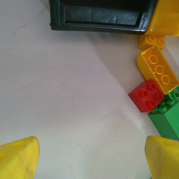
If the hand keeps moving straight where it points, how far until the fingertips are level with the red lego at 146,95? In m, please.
0.094 m along the approach axis.
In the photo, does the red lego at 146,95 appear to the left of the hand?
no
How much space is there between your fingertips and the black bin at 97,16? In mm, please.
139 mm in a straight line.
